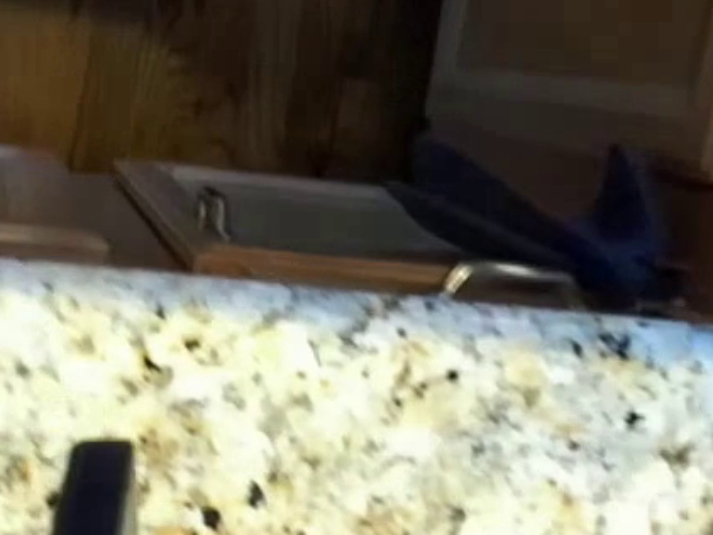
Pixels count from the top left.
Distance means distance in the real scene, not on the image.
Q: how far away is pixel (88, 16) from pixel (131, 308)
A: About 39 in.
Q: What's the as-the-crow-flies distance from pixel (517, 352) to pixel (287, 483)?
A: About 5 in.
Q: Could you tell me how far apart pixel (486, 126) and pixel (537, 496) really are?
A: About 28 in.
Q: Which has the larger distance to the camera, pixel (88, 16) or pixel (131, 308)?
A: Pixel (88, 16).
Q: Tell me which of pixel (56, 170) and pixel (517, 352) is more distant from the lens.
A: Pixel (56, 170).
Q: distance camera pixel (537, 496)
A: About 24 in.
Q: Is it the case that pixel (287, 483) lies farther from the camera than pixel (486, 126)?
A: No.
